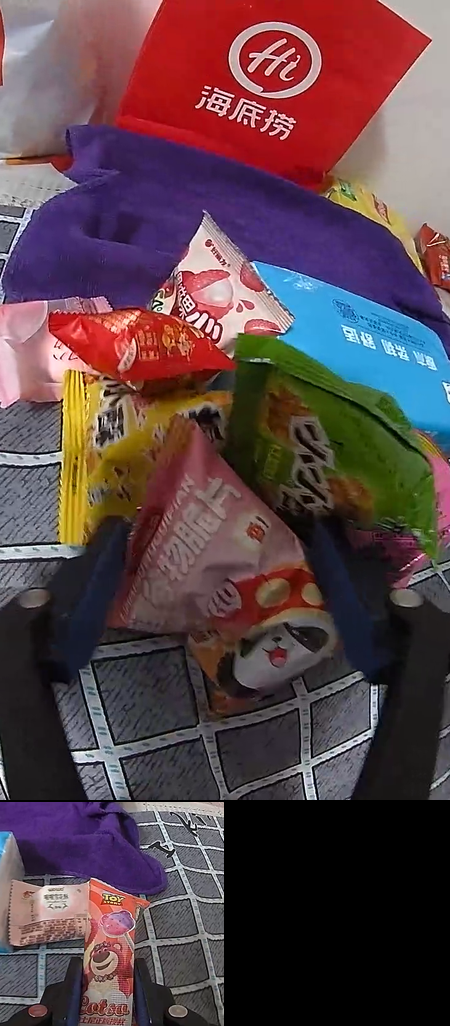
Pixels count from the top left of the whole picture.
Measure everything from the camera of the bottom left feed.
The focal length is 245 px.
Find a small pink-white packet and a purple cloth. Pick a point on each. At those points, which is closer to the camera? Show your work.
Small pink-white packet: at (47, 915), depth: about 17.4 cm
Purple cloth: at (24, 816), depth: about 28.1 cm
Compare the depths: 17.4 < 28.1
Closer: small pink-white packet
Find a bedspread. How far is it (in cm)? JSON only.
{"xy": [221, 911], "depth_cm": 20.5}
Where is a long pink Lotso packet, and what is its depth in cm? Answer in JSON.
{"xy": [106, 990], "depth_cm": 10.1}
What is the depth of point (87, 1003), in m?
0.10
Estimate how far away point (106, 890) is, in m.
0.14
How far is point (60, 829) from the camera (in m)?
0.26
